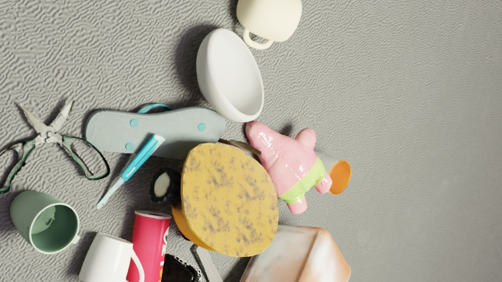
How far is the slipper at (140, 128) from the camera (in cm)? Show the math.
Opposite edges: (83, 136), (224, 132)
Physical size parallel to the image plane ~ 25.4 cm
Size in the image = sqrt((224 - 83)**2 + (136 - 132)**2) = 141 px
Focal length ~ 610 px
Depth = focal length * physical size / size in the image = 610 * 25.4 / 141 = 109.9 cm
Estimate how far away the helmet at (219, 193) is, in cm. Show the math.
Opposite edges: (224, 144), (225, 255)
Physical size parallel to the image plane ~ 21.0 cm
Size in the image = sqrt((225 - 224)**2 + (255 - 144)**2) = 111 px
Depth = focal length * physical size / size in the image = 610 * 21.0 / 111 = 115.4 cm
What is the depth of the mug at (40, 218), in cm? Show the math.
Opposite edges: (11, 219), (79, 219)
Physical size parallel to the image plane ~ 11.0 cm
Size in the image = 79 - 11 = 68 px
Depth = focal length * physical size / size in the image = 610 * 11.0 / 68 = 98.7 cm
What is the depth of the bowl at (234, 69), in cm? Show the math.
Opposite edges: (214, 29), (246, 122)
Physical size parallel to the image plane ~ 18.2 cm
Size in the image = sqrt((246 - 214)**2 + (122 - 29)**2) = 98 px
Depth = focal length * physical size / size in the image = 610 * 18.2 / 98 = 113.3 cm
